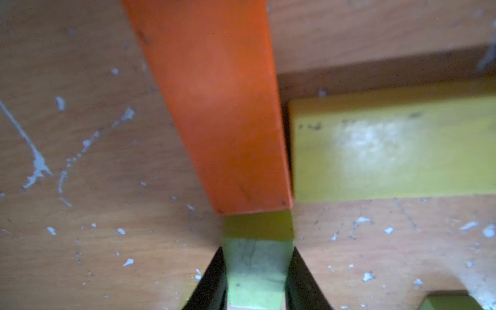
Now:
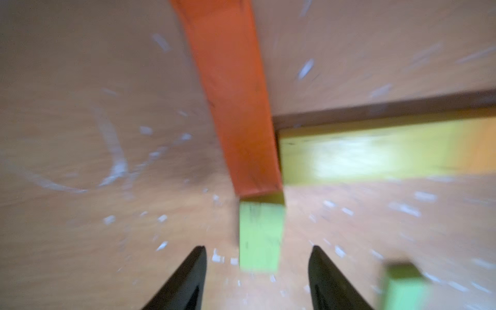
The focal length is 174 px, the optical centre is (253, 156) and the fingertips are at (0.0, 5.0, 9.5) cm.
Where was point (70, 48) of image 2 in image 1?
out of view
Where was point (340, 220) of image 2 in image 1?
[376, 241]
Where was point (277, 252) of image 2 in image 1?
[280, 296]
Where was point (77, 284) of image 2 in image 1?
[41, 296]
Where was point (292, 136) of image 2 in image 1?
[316, 113]
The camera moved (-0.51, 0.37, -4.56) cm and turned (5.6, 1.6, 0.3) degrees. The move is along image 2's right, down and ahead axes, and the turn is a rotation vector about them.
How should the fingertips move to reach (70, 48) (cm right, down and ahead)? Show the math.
Same point in image 1: out of view, so can't triangulate
Estimated depth ≈ 9.0 cm
Right of the camera ≈ -9.5 cm
Down from the camera ≈ -5.2 cm
Offset = (right, down, depth) - fingertips = (-9.5, -5.2, 9.0) - (0.0, 5.0, 9.5) = (-9.5, -10.2, -0.5) cm
Between the fingers? no
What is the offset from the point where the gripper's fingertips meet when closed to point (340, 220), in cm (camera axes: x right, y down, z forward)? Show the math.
Same point in image 1: (376, 241)
Lens distortion: small
With the camera's turn undone = (376, 241) rotated by (-5.6, -1.6, -0.3) degrees = (376, 261)
Shift in y = 261 - 220 = 41 px
Pixels from centre = 261 - 156 = 105 px
Depth = (focal length * move down - pixels from centre * move ahead) / shift = (174 * 0.37 - 105 * (-4.56)) / 41 = (64.38 - (-478.8)) / 41 = 543.18 / 41 = 13.2 cm
Right of the camera ≈ 6.6 cm
Down from the camera ≈ 4.5 cm
Offset = (right, down, depth) - fingertips = (6.6, 4.5, 13.2) - (0.0, 5.0, 9.5) = (6.6, -0.5, 3.7) cm
Between the fingers? no
